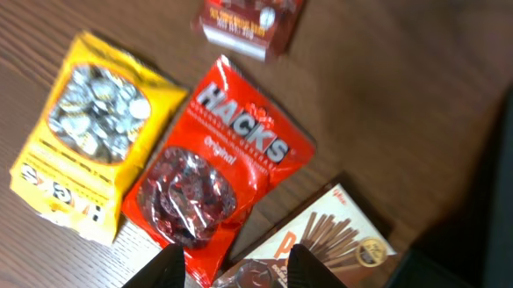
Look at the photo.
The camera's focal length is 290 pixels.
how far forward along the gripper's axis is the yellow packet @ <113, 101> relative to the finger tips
Roughly 17.0 cm

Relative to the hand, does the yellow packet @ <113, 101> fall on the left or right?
Left

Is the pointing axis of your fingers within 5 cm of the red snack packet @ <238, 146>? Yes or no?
Yes

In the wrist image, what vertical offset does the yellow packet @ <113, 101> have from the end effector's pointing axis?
Up by 0.8 cm

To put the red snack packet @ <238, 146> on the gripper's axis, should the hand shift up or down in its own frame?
Down

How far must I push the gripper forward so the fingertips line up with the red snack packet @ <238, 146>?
Roughly 14.2 cm

